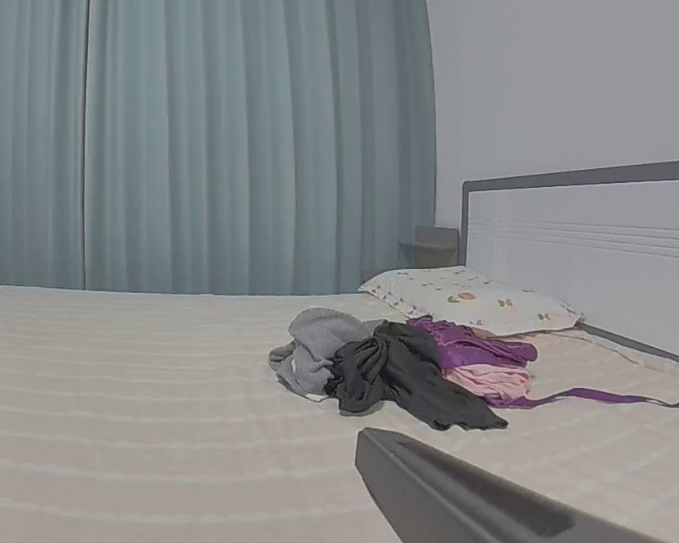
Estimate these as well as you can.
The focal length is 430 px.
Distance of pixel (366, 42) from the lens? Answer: 198 centimeters.
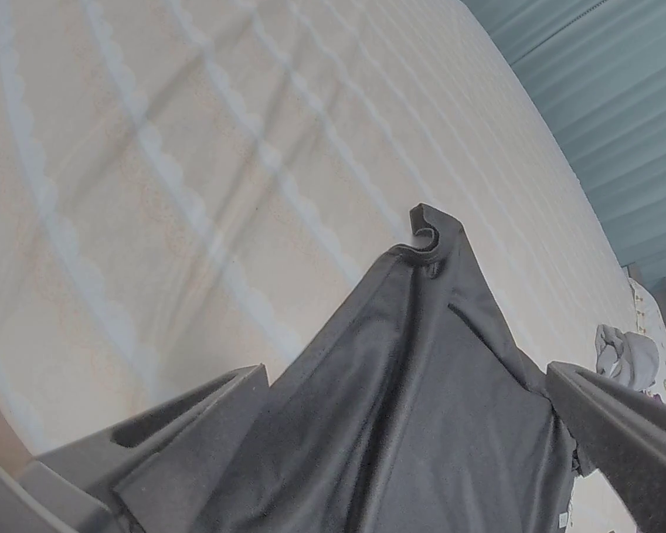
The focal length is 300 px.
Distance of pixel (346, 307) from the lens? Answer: 23 centimeters.
